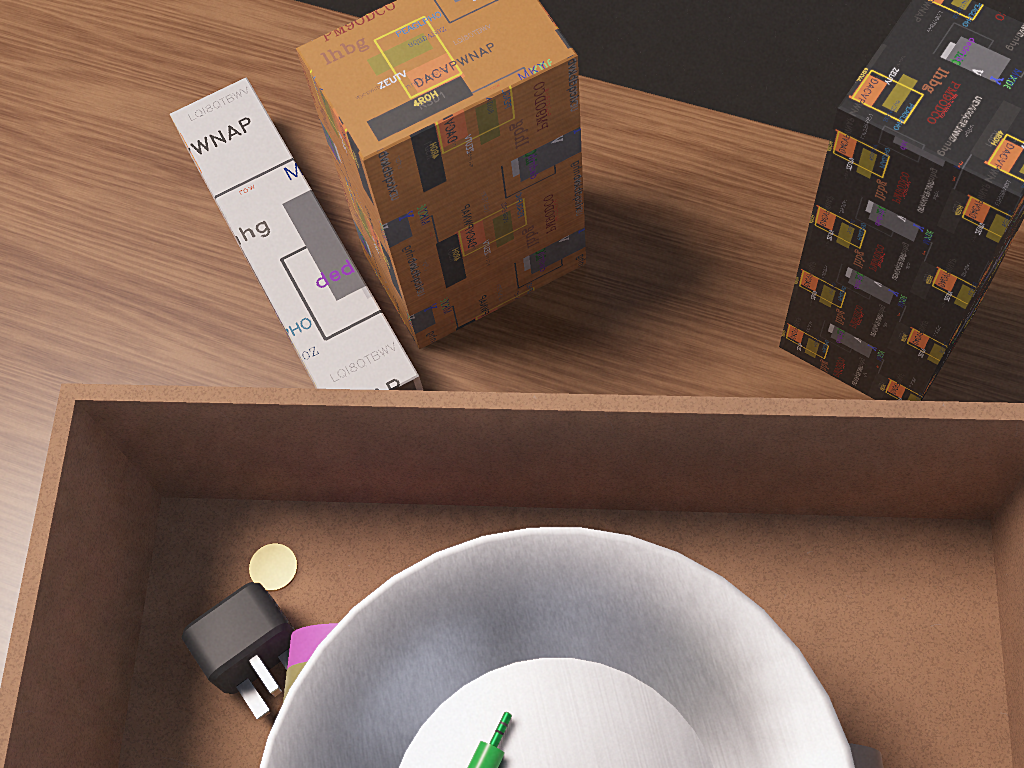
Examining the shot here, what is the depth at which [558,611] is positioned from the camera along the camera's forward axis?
0.542 meters

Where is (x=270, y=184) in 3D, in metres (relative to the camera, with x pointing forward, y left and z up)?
(0.694, 0.120, 0.099)

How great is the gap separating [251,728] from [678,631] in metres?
0.207

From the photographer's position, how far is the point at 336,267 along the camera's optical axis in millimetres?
672

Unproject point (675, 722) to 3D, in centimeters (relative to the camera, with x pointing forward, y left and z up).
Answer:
(52.5, -6.2, -12.8)

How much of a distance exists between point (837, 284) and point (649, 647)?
0.179 m

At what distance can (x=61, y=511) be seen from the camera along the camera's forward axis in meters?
0.548

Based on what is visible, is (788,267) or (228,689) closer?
(228,689)

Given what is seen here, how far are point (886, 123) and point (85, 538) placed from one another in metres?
0.354

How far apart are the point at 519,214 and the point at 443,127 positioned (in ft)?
0.306

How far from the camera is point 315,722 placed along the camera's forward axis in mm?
531

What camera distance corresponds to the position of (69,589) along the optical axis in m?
0.557

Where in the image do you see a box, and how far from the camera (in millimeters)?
[292, 245], 678 millimeters

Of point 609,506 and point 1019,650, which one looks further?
point 609,506

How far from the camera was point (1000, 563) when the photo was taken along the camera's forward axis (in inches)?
24.20

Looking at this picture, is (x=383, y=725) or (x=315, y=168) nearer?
(x=383, y=725)

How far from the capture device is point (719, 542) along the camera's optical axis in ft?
2.092

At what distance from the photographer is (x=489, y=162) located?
58.2 centimetres
